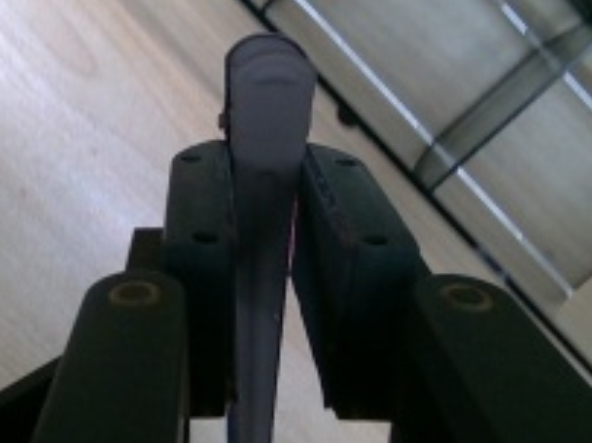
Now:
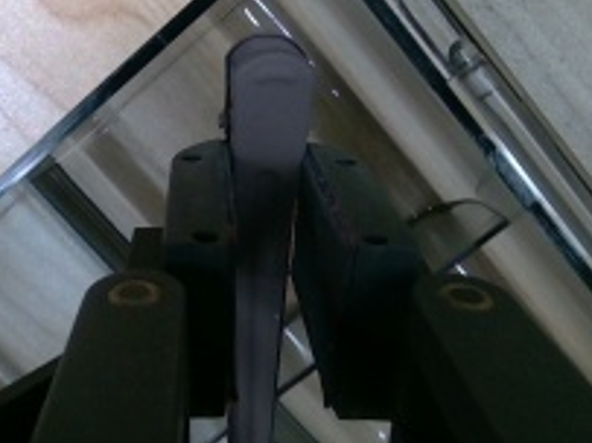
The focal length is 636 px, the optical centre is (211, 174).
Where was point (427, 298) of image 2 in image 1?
on the gripper
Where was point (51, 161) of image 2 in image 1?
out of view
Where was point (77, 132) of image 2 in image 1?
out of view
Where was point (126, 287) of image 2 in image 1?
on the gripper
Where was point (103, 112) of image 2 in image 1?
out of view
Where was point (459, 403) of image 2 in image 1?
on the gripper
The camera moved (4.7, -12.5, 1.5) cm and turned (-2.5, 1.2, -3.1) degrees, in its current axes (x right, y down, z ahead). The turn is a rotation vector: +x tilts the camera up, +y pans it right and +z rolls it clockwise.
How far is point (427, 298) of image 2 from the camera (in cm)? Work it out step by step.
Same point in image 1: it moves with the camera, so can't triangulate
Depth ≈ 7.0 cm
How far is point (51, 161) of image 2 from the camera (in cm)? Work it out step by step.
Same point in image 1: out of view, so can't triangulate
Depth ≈ 13.7 cm
